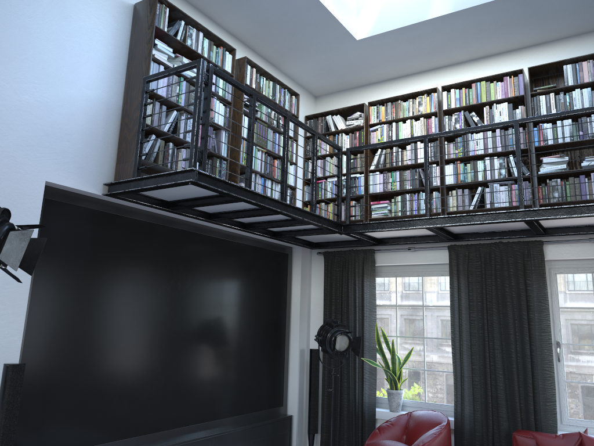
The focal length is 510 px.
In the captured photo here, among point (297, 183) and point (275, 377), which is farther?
point (297, 183)

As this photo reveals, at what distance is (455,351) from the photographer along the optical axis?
5292 millimetres

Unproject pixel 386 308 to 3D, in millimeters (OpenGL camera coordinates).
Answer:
(1045, -1246, -6031)

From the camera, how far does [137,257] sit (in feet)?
14.3

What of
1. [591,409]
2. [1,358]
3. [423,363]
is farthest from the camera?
[423,363]

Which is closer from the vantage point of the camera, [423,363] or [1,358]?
[1,358]

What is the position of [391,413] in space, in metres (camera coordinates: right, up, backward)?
(1.02, -2.27, -5.55)

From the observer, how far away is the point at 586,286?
4985 mm

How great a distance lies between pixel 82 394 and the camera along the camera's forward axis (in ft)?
12.5

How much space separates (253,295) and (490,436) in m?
2.72

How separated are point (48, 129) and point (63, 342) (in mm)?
1539

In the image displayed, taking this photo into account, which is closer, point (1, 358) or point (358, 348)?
point (1, 358)

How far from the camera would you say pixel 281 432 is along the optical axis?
571 cm

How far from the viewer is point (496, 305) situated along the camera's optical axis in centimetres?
515

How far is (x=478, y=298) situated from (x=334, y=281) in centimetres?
167

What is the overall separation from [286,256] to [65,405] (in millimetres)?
3106

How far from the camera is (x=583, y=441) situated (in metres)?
4.13

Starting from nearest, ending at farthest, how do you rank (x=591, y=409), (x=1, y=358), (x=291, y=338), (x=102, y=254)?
(x=1, y=358) → (x=102, y=254) → (x=591, y=409) → (x=291, y=338)

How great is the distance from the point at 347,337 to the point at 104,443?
2.44 metres

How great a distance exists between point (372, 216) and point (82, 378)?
3.42 m

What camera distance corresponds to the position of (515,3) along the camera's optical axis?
4.89 meters

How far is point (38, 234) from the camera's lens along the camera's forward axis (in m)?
3.64

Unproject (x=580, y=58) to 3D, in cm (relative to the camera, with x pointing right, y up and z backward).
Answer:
(280, 142, -507)
